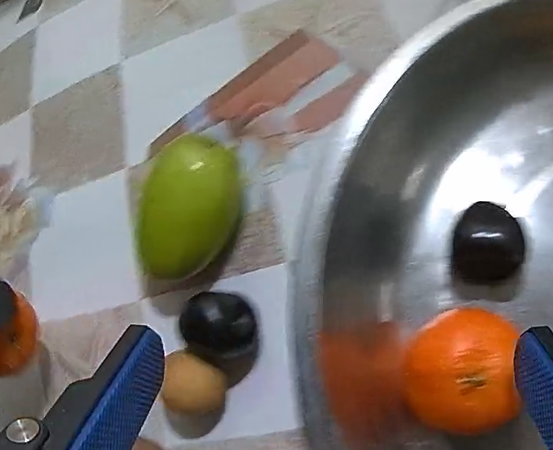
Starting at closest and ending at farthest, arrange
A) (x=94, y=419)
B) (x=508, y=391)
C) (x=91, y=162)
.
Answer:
(x=94, y=419) → (x=508, y=391) → (x=91, y=162)

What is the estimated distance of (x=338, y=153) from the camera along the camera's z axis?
151 millimetres

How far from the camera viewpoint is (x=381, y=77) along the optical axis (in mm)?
153

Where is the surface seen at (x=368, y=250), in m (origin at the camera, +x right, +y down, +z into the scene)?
(0.030, 0.009, 0.158)

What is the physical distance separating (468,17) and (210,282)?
14.0 centimetres

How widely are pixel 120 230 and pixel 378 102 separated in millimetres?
127

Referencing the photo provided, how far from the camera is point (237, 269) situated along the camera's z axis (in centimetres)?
18.8

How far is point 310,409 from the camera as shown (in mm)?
134

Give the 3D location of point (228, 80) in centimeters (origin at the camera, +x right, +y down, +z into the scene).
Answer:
(-2.3, -6.5, 21.0)

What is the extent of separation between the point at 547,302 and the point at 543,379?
0.07 m

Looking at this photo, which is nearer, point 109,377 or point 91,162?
point 109,377

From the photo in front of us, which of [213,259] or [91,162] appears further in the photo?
[91,162]

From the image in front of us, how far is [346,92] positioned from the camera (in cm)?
19.0

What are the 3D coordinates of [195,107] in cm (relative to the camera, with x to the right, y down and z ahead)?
(-3.7, -5.3, 21.2)

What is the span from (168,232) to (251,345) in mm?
49

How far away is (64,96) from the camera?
0.796ft

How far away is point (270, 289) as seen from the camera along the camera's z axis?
182 mm

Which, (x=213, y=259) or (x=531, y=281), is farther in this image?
(x=213, y=259)

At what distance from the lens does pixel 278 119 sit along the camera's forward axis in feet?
0.65

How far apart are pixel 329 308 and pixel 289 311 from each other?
1.37 inches

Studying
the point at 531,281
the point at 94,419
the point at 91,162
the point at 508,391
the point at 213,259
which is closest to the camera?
the point at 94,419

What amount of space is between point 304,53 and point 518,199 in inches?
4.31

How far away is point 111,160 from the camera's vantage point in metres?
0.22
